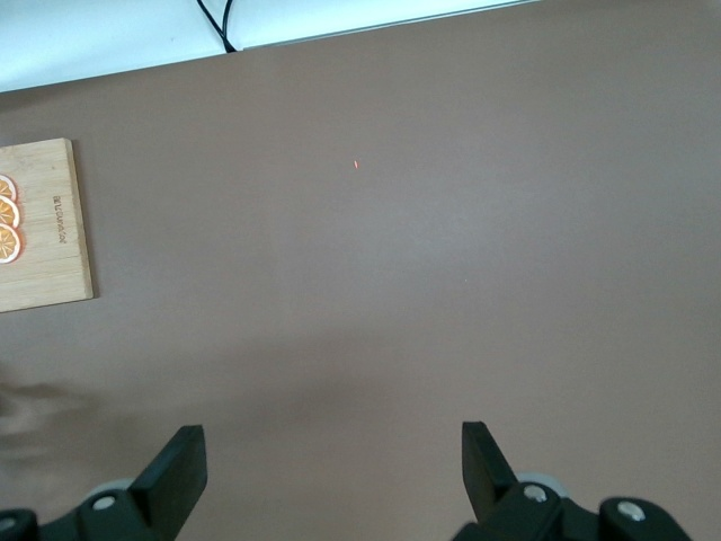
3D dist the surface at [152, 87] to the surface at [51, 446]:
557 mm
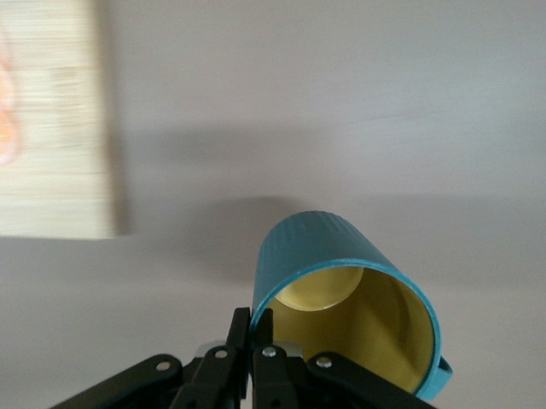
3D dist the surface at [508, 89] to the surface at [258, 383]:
297 mm
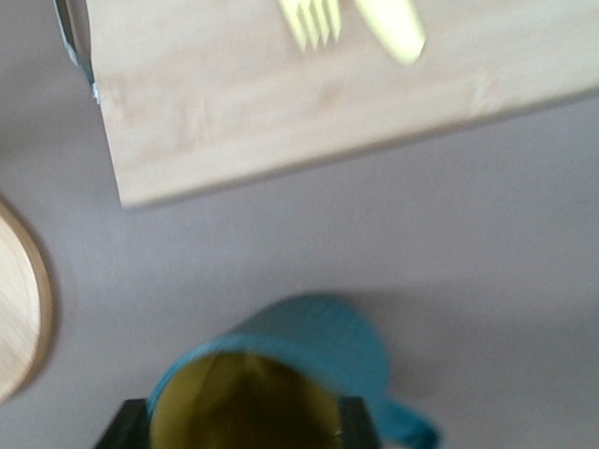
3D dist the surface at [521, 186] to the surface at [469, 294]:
55 mm
